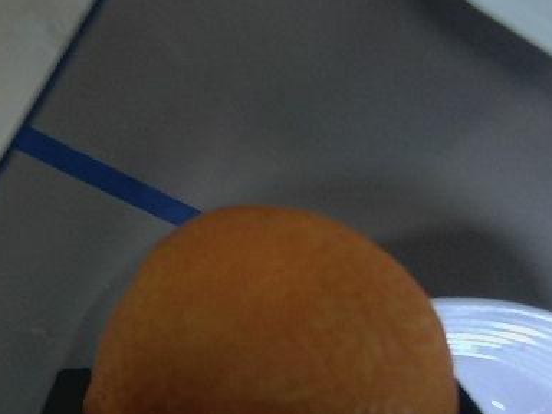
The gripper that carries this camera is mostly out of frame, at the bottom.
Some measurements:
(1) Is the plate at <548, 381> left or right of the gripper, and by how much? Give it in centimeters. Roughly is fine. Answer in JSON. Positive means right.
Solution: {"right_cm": 13}
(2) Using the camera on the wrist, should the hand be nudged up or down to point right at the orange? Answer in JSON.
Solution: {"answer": "up"}
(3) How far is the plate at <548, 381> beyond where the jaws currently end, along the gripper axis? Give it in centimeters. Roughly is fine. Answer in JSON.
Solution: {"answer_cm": 10}
